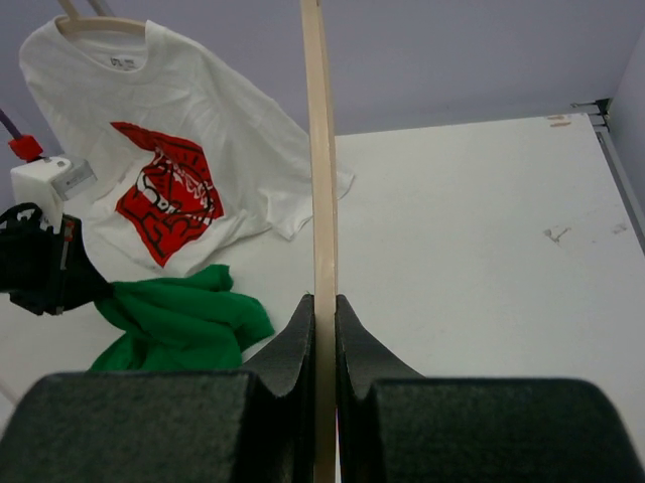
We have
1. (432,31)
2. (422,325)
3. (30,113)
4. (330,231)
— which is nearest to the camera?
(330,231)

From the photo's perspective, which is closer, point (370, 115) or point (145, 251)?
point (145, 251)

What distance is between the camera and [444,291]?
524 millimetres

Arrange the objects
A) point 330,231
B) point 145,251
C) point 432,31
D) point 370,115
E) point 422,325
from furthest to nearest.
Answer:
point 370,115
point 145,251
point 432,31
point 422,325
point 330,231

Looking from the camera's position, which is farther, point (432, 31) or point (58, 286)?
point (432, 31)

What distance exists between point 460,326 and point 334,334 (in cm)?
41.4

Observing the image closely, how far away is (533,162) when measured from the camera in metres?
0.62

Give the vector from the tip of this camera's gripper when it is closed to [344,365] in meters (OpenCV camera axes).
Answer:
(0.004, 0.007, -0.065)

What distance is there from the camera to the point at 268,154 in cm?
58.8

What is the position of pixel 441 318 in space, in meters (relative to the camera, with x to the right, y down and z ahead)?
(0.141, 0.090, 0.502)

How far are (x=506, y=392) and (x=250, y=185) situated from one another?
1.976ft

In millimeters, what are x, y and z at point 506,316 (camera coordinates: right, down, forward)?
(216, 85, 485)

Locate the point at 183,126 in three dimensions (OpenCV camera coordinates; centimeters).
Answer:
(-21.2, -17.6, 57.2)

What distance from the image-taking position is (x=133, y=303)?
1.561 ft

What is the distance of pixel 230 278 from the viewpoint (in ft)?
1.94

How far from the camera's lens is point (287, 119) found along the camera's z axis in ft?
1.88

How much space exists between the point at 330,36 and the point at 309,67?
584mm

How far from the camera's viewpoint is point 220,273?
22.14 inches

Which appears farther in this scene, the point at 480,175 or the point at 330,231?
the point at 480,175

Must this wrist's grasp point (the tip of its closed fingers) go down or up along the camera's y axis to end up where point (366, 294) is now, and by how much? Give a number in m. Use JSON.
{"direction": "down", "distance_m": 0.046}

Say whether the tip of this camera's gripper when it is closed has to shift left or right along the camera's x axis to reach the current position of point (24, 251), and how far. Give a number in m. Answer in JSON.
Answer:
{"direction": "left", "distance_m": 0.271}

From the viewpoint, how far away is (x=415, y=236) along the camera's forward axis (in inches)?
23.04

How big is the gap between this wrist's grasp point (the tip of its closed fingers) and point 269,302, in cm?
43.8

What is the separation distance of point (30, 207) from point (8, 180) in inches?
25.38

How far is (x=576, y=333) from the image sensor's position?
45.5 cm

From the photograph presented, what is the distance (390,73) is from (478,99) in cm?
16.6

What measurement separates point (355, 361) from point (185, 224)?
0.65 metres
